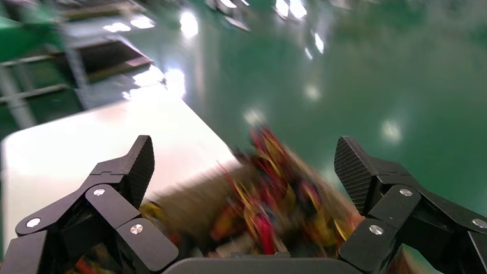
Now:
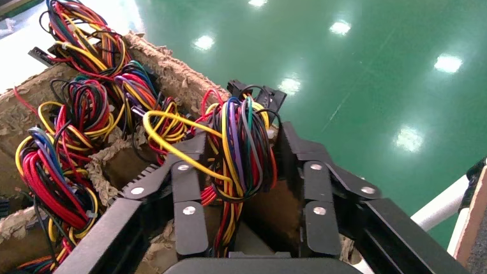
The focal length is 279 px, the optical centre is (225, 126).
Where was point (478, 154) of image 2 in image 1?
out of view
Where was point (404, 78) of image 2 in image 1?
[455, 193]
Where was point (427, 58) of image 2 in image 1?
[481, 178]
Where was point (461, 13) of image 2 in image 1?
out of view
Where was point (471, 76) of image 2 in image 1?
out of view
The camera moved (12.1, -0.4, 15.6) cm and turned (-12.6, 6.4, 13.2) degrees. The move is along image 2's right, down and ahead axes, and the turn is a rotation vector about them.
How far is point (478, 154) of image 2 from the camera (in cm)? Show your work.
Same point in image 1: out of view, so can't triangulate
Depth ≈ 116.2 cm
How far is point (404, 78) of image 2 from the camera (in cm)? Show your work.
Same point in image 1: (455, 193)
Lens distortion: small
Corrected for the turn = (455, 193) rotated by (12.6, -6.4, -13.2) degrees = (407, 82)
Parallax in y = 82 - 78 = 4 px, too small to triangulate
Depth ≈ 144.6 cm
